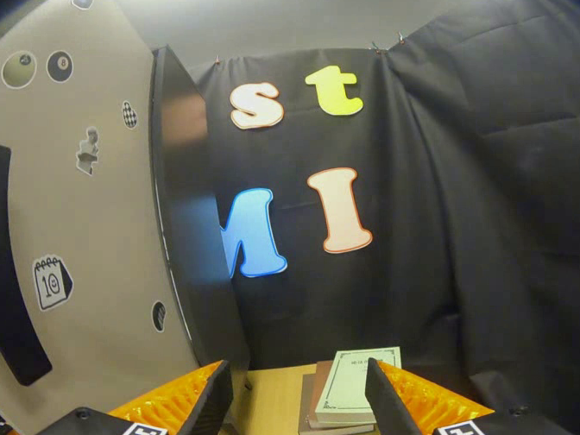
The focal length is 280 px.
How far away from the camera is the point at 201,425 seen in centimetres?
7.1

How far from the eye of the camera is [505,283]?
542 mm

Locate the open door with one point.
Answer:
(89, 235)

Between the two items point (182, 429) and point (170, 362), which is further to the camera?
point (170, 362)

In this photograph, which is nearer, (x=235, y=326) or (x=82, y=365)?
(x=82, y=365)

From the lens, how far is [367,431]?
380 mm

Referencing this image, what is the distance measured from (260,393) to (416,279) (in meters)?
0.610

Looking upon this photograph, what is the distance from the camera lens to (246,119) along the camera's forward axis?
0.909m

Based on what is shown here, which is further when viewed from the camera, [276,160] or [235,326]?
[276,160]

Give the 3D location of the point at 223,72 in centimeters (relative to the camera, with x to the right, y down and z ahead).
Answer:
(-26.7, -67.1, 94.9)

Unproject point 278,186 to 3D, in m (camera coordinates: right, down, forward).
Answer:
(-0.037, -0.111, 0.875)

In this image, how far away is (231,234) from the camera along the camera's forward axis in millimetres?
838

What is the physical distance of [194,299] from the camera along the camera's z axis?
381mm

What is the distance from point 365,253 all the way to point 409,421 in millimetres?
799

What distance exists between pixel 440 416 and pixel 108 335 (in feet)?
0.881

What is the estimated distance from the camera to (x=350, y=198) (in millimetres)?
863

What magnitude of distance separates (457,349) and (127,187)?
936 millimetres

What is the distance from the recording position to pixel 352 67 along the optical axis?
937mm
